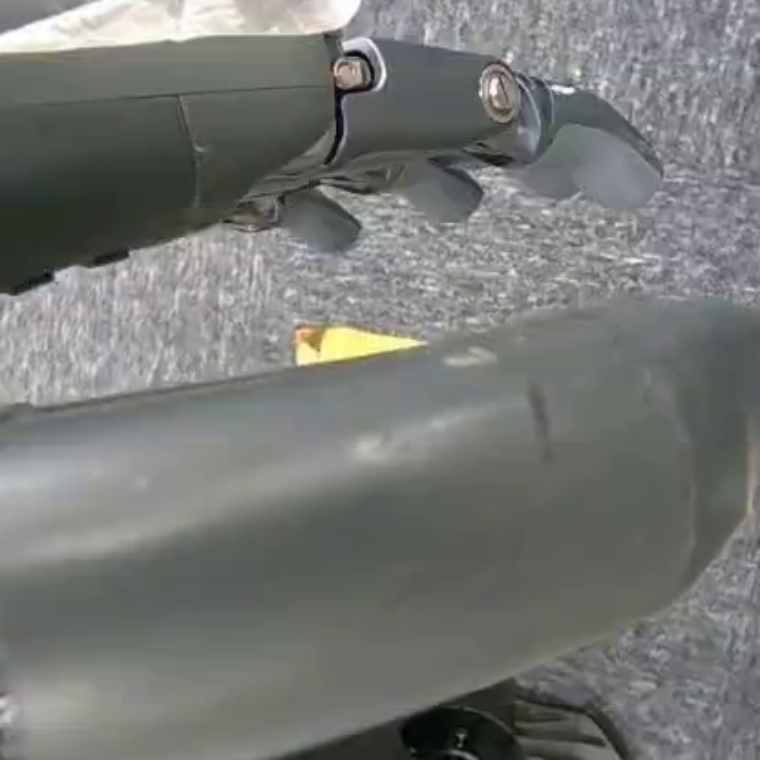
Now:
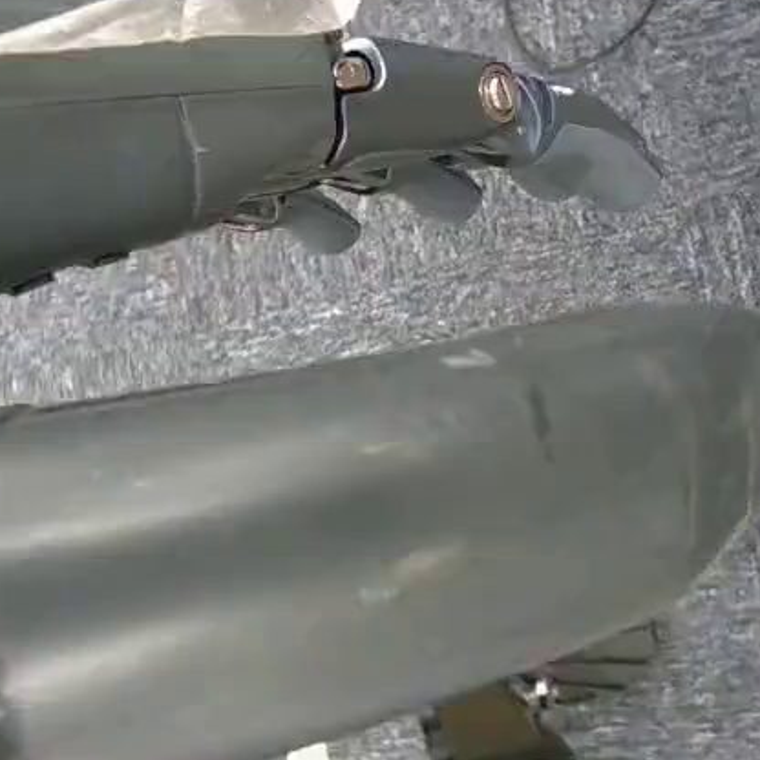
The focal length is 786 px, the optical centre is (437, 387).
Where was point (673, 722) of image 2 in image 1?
[622, 662]
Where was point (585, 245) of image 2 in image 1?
[723, 187]
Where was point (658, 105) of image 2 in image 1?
out of view
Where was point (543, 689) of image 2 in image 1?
hidden
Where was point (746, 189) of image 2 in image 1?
out of view
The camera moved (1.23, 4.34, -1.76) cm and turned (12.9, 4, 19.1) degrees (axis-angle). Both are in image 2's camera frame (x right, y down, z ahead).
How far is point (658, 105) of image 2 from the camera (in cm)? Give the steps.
Same point in image 1: out of view, so can't triangulate
Estimated depth ~ 60.6 cm
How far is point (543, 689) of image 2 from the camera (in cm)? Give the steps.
Same point in image 1: hidden, so can't triangulate
Estimated depth ~ 60.7 cm
